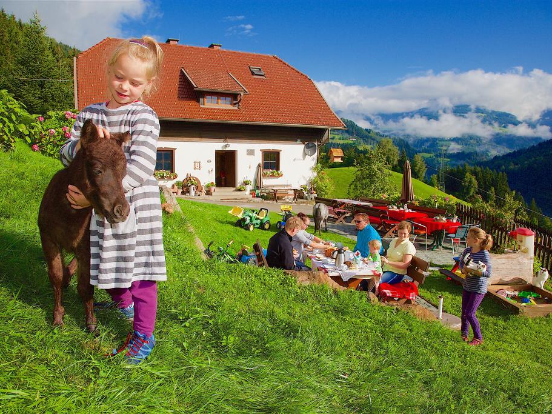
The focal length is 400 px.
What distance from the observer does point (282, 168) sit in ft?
80.0

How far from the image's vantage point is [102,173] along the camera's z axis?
1948mm

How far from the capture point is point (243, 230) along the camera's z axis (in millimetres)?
11512

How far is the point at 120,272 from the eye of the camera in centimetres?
226

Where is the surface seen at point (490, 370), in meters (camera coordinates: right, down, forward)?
(2.40, 1.82, 4.47)

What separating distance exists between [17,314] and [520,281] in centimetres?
980

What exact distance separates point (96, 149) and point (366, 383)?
261 cm

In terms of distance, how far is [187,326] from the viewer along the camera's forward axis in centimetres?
319

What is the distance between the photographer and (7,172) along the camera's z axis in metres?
5.95

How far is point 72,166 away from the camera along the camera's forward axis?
2.22 metres

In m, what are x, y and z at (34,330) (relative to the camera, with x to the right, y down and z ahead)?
(-1.56, 0.80, 2.55)

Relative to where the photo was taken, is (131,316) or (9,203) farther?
(9,203)

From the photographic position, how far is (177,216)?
7955mm

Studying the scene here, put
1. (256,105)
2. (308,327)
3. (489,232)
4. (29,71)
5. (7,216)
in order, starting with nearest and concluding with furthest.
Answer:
(308,327) → (7,216) → (489,232) → (256,105) → (29,71)

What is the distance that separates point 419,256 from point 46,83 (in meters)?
32.4

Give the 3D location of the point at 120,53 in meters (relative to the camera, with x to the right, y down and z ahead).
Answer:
(-0.90, -0.89, 2.29)

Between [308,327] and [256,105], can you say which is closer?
[308,327]

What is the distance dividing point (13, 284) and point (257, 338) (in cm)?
201

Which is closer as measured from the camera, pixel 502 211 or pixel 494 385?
pixel 494 385

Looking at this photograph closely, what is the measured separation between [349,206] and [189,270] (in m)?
13.2

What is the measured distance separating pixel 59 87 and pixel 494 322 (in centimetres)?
3586

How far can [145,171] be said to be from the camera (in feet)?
7.13

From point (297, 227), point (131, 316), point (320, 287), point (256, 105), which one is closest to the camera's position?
point (131, 316)
